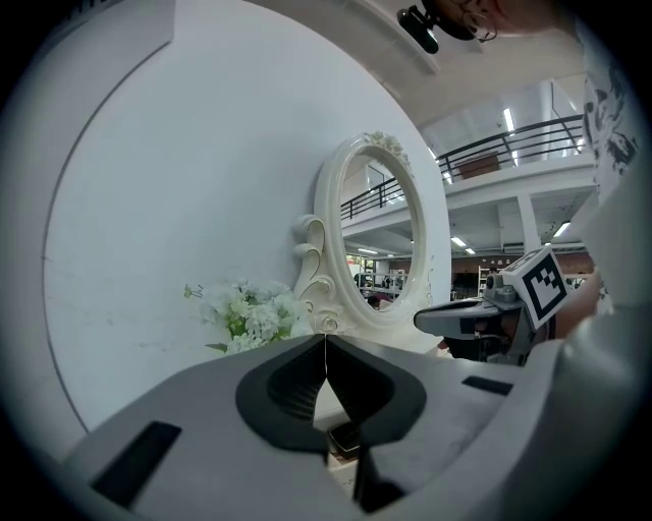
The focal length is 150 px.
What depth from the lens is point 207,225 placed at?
249 millimetres

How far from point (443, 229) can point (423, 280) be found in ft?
1.86

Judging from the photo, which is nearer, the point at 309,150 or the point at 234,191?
the point at 234,191

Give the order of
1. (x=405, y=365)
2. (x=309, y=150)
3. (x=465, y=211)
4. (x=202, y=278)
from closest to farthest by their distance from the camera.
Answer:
(x=405, y=365)
(x=202, y=278)
(x=309, y=150)
(x=465, y=211)

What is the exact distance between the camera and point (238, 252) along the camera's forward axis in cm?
28.0

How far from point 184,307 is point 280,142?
1.382 feet

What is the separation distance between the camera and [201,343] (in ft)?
0.76

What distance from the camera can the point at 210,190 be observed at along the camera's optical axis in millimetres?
249

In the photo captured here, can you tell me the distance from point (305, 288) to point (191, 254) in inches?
9.11

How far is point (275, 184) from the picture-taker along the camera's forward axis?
0.32 m

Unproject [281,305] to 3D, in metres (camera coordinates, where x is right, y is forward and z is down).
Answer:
(-0.058, 0.197, 0.060)

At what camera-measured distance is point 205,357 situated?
23.1cm

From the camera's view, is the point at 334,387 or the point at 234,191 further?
the point at 234,191

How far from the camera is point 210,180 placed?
9.74 inches

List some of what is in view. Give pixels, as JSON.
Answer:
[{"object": "compact", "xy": [344, 440]}]

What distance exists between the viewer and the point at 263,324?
0.16 metres

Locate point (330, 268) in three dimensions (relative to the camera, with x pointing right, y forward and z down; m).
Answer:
(0.012, 0.334, 0.015)

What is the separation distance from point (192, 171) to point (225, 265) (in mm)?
207
